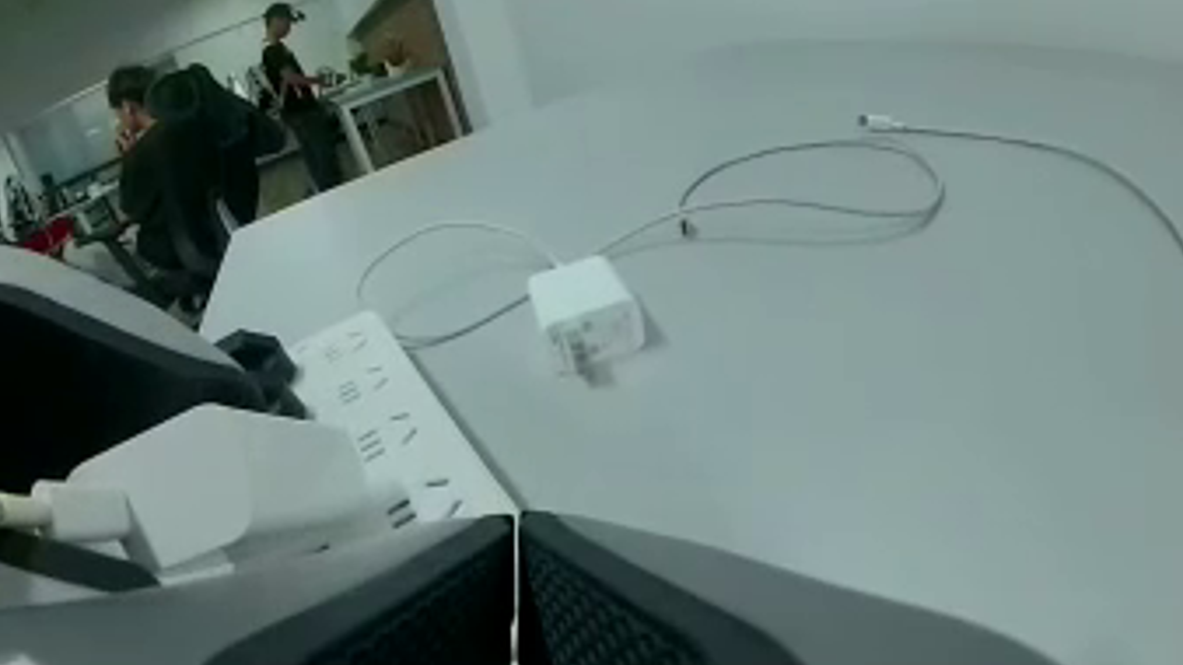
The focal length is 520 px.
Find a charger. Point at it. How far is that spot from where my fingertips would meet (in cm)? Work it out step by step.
Where the fingertips would meet: at (495, 507), depth ≈ 10.7 cm
Charger: at (586, 309), depth ≈ 23.3 cm
Ahead = object depth - fingertip depth = 23.3 - 10.7 = 12.6 cm
Right of the fingertips ≈ 3.3 cm
Down from the fingertips ≈ -3.1 cm
Distance = √(ahead² + right² + down²) = √(12.6² + 3.3² + (-3.1)²) = 13.4 cm
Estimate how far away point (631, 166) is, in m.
0.486
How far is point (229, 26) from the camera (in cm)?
464.6
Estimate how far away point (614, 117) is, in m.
0.687
